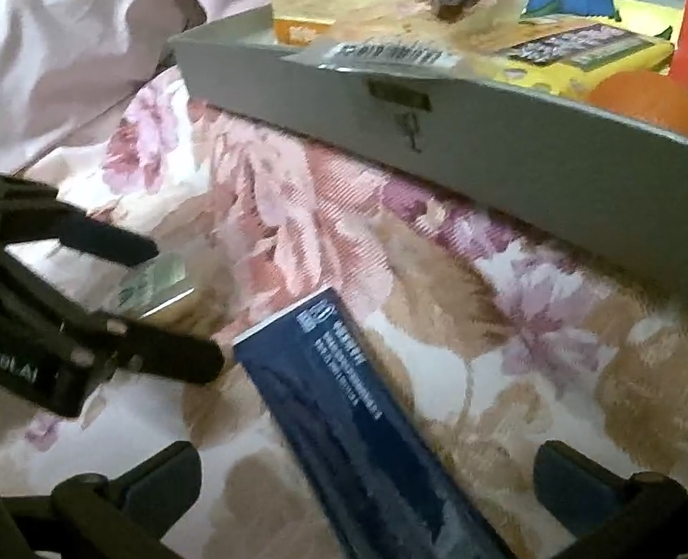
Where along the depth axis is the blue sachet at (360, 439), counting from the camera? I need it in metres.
Approximately 0.157 m
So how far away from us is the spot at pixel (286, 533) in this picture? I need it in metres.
Approximately 0.148 m
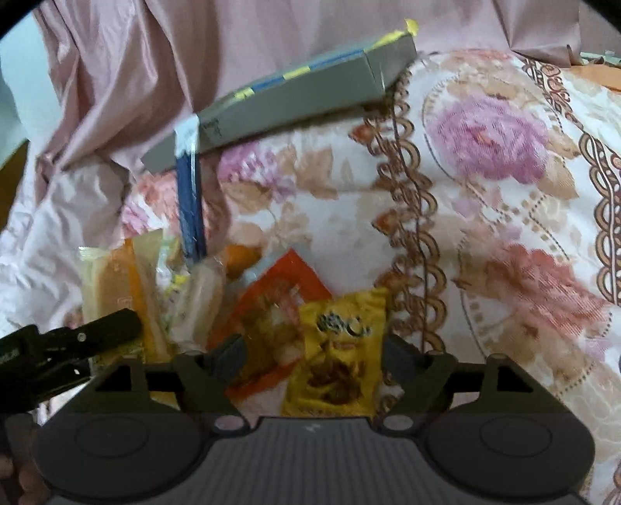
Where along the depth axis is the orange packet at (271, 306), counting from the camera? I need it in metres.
Approximately 0.226 m
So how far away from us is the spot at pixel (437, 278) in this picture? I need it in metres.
Approximately 0.180 m
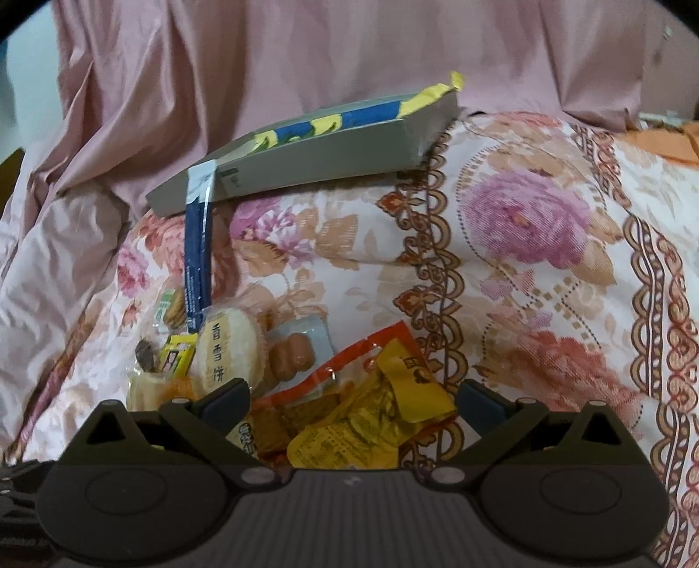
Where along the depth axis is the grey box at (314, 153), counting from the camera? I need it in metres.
Approximately 0.220 m
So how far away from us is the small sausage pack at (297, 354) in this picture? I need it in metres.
Approximately 0.236 m
